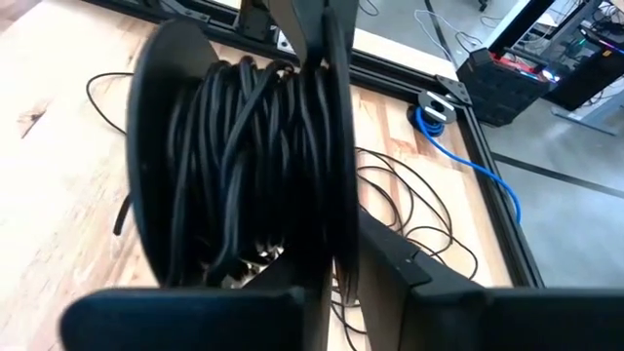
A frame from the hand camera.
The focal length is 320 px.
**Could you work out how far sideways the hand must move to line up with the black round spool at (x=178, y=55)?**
left: 5.0cm

